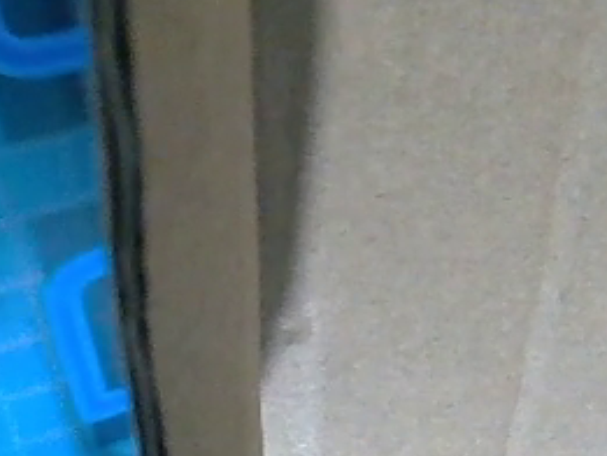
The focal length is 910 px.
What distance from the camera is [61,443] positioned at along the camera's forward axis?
0.533m

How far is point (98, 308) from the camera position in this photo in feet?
1.619

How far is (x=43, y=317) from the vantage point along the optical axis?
1.578 feet

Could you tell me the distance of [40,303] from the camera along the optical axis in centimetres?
47.6

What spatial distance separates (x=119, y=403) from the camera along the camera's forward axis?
1.755 feet

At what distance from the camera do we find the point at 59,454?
538mm

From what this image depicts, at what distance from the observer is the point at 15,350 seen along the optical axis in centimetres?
48.4
